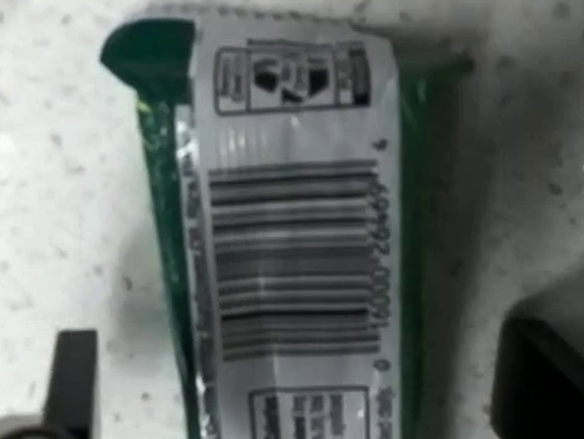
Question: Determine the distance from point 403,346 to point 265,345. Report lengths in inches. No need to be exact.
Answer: 1 in

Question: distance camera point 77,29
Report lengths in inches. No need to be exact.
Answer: 6 in

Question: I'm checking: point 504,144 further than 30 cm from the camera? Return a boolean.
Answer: False

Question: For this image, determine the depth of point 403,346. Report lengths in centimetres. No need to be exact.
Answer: 16 cm

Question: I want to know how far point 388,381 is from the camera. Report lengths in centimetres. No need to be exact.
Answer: 16 cm

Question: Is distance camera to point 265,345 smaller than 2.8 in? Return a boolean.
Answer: False

